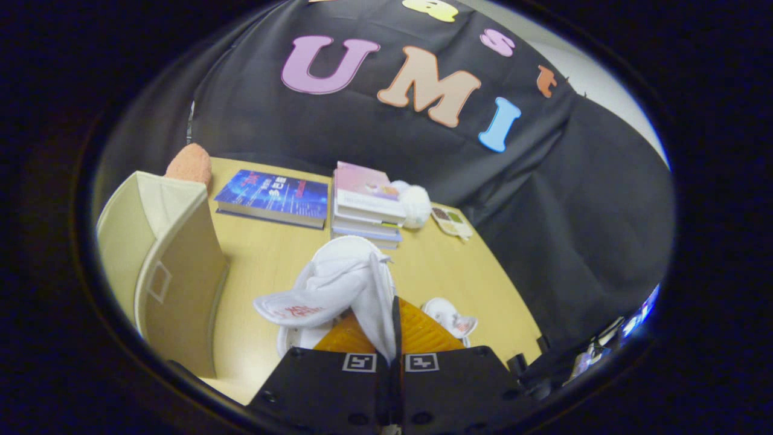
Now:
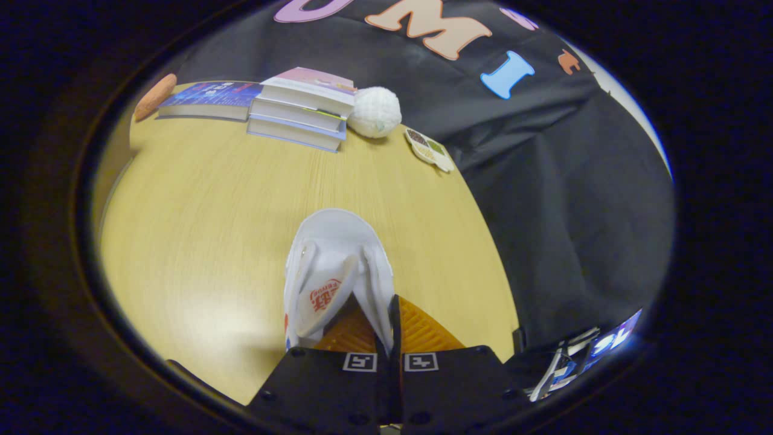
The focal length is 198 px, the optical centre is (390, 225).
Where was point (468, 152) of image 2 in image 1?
[480, 208]
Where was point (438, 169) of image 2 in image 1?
[461, 238]
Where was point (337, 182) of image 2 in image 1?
[406, 270]
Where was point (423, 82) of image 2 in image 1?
[433, 159]
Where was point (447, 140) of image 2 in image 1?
[462, 203]
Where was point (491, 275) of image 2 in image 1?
[514, 307]
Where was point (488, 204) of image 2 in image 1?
[505, 247]
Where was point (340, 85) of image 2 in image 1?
[384, 188]
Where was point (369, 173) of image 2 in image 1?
[421, 258]
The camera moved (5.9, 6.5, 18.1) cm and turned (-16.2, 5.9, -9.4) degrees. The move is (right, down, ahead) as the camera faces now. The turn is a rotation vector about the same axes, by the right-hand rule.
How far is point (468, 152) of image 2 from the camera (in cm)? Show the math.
Match in image 1: (480, 208)
Lens distortion: too large to triangulate
Depth by eye ≈ 77.2 cm
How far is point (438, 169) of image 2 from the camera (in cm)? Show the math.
Match in image 1: (461, 238)
Lens distortion: too large to triangulate
Depth by eye ≈ 52.1 cm
